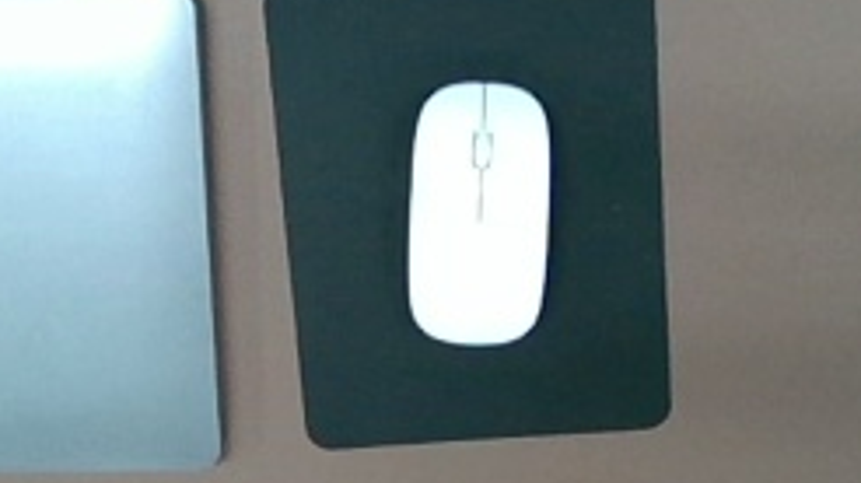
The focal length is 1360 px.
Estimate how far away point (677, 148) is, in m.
0.584
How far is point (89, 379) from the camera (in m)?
0.602
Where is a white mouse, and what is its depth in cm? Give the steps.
Position in the image: (484, 134)
Edges: (479, 82), (479, 344)
Size in the image = 344 - 82 = 262 px
True size ≈ 11.2 cm
Depth = focal length · true size / size in the image = 1360 · 11.2 / 262 = 58.1 cm
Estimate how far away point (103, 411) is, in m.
0.606
